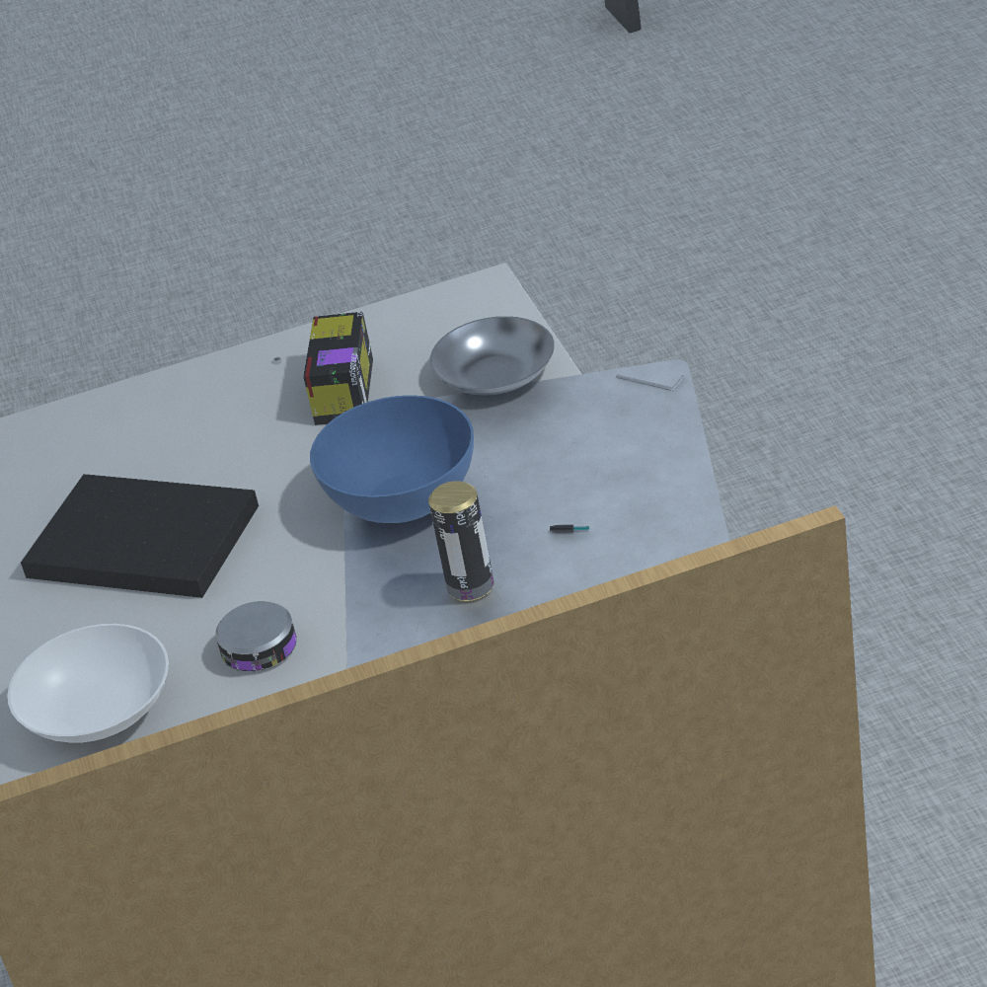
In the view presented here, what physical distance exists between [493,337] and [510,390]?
0.125 metres

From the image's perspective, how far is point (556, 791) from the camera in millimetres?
2125

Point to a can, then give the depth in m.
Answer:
(461,540), 2.468 m

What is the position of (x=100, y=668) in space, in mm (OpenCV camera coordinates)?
(-432, 193, 2515)

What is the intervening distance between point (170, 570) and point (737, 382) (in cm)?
176.6

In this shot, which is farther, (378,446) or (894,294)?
(894,294)

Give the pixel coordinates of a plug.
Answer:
(567, 528)

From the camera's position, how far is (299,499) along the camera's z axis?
271.8cm

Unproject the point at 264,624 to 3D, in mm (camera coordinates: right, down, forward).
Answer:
(-250, 143, 2493)

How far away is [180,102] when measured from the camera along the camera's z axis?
5329 mm

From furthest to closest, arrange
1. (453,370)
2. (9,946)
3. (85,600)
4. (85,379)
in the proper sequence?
(85,379) > (453,370) > (85,600) > (9,946)

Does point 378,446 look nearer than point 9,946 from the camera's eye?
No

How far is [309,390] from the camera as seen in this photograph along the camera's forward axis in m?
2.797

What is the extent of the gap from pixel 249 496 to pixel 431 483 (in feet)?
0.820

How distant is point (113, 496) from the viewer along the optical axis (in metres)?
2.733

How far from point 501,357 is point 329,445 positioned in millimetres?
300

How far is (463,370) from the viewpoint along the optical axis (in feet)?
9.416

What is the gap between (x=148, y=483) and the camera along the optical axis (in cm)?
274.4

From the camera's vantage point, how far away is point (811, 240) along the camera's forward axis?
4.479 m
